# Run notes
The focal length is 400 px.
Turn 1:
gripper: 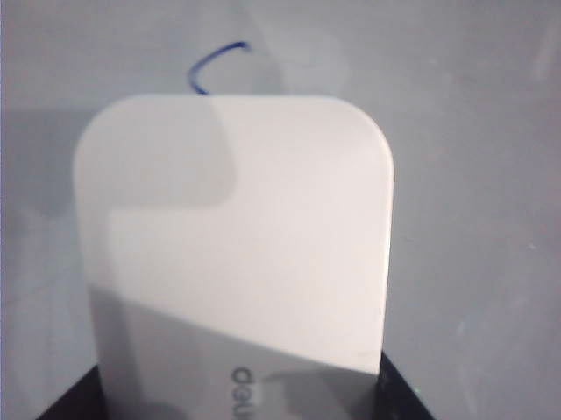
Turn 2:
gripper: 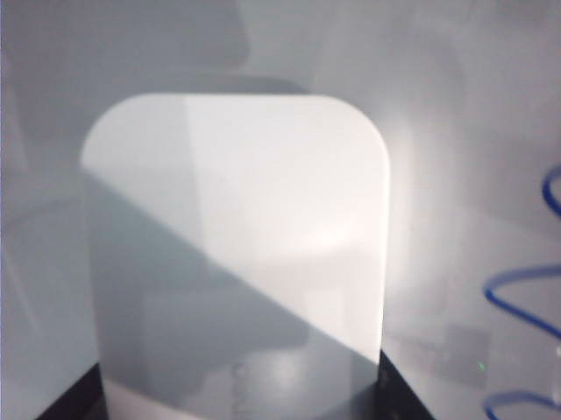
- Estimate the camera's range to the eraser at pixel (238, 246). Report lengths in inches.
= 3.4
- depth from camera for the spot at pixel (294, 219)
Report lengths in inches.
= 3.4
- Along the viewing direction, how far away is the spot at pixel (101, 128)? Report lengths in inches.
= 3.2
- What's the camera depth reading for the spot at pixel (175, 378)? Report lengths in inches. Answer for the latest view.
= 3.6
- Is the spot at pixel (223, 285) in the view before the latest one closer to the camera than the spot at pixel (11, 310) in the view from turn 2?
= yes
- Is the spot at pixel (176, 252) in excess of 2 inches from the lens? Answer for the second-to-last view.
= yes
